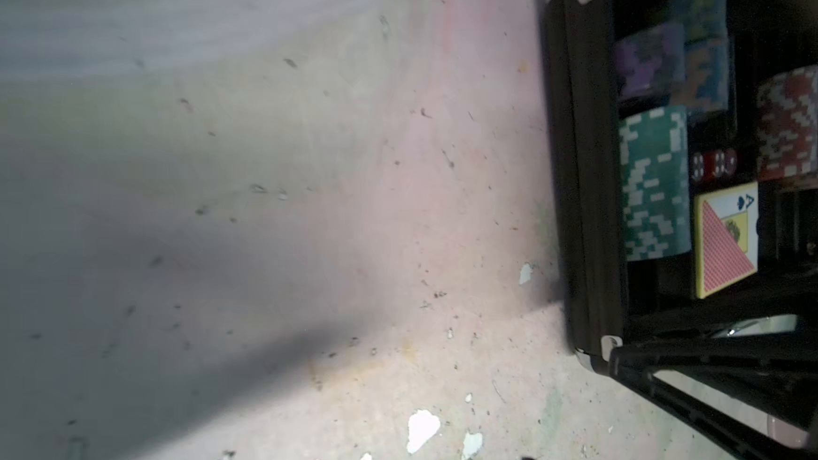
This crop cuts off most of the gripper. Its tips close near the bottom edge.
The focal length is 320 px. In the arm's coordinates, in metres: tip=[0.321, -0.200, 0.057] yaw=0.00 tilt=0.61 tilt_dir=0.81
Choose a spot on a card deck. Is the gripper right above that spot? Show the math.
Card deck: pixel (725, 242)
Going straight down, the gripper lands at: (333, 395)
Gap right in the picture ≈ 0.260 m
Gap up in the picture ≈ 0.064 m
Picture right, in the arm's axes = (cos(yaw), sin(yaw)) = (cos(0.00), sin(0.00)) = (1.000, 0.000)
Picture up, in the arm's axes = (-sin(yaw), cos(yaw)) = (0.000, 1.000)
Move = gap right × picture right + gap up × picture up = 0.260 × (1.000, 0.000) + 0.064 × (0.000, 1.000) = (0.260, 0.064) m
New position = tip + move = (0.321, -0.200) + (0.260, 0.064) = (0.581, -0.136) m
Length of the move = √(0.260² + 0.064²) = 0.268 m
Lined up (within 0.02 m)? 0.268 ≥ 0.02, so no
